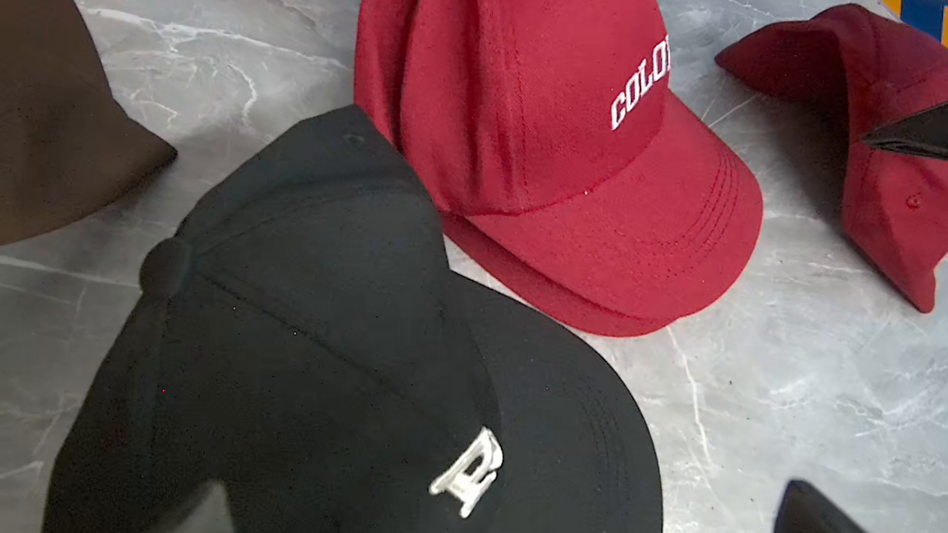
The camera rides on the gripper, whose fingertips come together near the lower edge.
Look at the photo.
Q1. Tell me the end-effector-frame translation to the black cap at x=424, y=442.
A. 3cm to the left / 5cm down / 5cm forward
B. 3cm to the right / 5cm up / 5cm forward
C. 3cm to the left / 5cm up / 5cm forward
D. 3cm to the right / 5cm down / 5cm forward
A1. A

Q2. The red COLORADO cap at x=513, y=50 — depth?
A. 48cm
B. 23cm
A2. B

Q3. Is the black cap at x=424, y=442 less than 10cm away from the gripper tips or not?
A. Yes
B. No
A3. A

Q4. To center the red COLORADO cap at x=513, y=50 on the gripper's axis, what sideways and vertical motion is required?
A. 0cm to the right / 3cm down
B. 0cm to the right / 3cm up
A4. B

